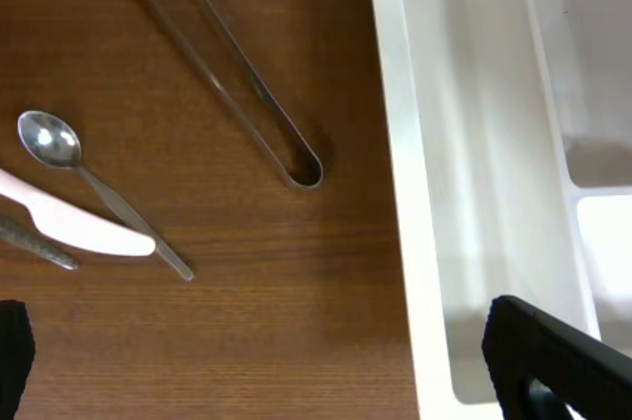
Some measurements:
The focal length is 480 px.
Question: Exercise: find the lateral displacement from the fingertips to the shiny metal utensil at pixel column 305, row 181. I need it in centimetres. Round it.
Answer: right by 3 cm

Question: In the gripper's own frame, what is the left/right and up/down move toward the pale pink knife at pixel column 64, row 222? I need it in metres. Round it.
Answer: left by 0.12 m, then down by 0.09 m

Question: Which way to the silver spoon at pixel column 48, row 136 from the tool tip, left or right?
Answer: left

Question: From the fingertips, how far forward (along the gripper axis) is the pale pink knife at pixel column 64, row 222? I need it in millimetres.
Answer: 169 mm

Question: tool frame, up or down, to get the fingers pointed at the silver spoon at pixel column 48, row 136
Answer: down

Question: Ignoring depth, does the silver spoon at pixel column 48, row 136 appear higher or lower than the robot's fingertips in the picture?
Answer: higher

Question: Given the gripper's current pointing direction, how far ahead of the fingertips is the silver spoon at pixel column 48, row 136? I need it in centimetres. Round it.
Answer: 19 cm

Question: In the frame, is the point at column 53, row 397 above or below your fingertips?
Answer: below

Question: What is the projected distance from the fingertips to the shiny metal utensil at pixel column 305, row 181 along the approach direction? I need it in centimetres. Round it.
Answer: 19 cm

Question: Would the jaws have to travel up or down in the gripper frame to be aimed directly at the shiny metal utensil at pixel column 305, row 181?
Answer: down

